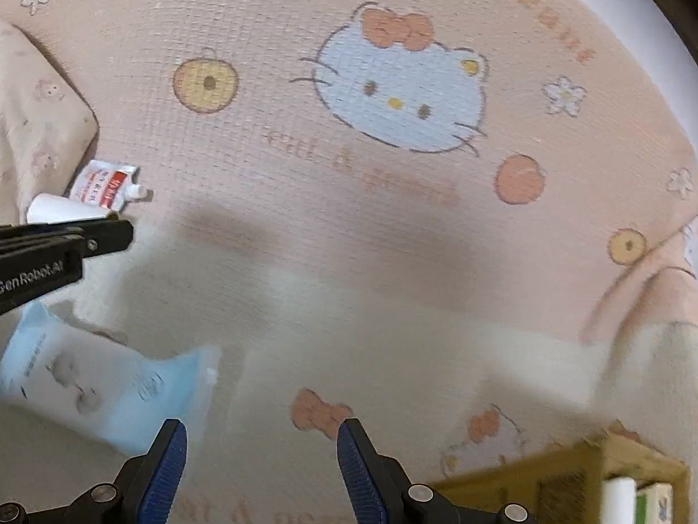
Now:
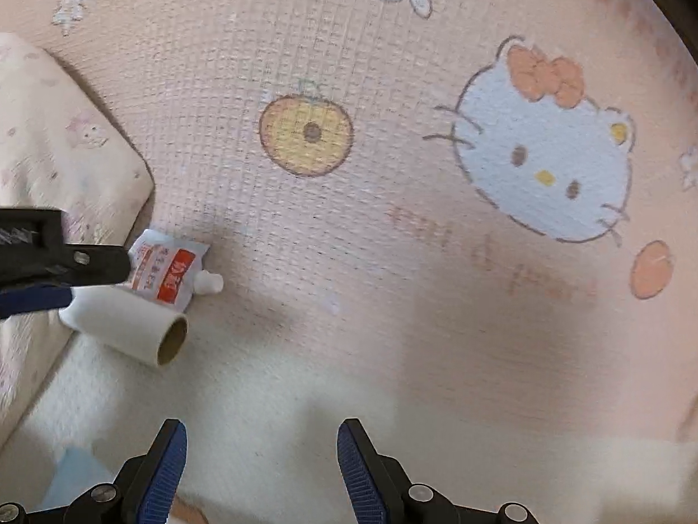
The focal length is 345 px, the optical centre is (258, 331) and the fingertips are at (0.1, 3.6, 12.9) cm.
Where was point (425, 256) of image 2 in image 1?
[295, 165]
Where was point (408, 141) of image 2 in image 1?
[278, 84]
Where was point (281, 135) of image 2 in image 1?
[188, 86]
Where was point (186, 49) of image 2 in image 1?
[123, 28]
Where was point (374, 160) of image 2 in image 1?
[253, 98]
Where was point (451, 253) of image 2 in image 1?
[316, 161]
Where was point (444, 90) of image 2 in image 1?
[307, 46]
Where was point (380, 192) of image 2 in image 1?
[258, 121]
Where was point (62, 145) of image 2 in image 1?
[31, 100]
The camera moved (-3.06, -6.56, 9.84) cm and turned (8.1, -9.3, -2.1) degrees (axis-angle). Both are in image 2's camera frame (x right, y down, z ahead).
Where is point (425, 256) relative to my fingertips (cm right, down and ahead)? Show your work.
In image 1: (295, 165)
Lens distortion: too large to triangulate
Depth ≈ 23.6 cm
Right of the camera ≈ 12.7 cm
Down from the camera ≈ -5.6 cm
Offset = (right, down, depth) - fingertips = (12.7, -5.6, 23.6) - (0.1, 3.6, 12.9) = (12.6, -9.2, 10.7) cm
Between the fingers? no
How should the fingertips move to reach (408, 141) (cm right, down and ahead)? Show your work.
In image 1: (278, 84)
Lens distortion: too large to triangulate
Depth ≈ 20.0 cm
Right of the camera ≈ 10.6 cm
Down from the camera ≈ -13.4 cm
Offset = (right, down, depth) - fingertips = (10.6, -13.4, 20.0) - (0.1, 3.6, 12.9) = (10.5, -17.0, 7.1) cm
Between the fingers? no
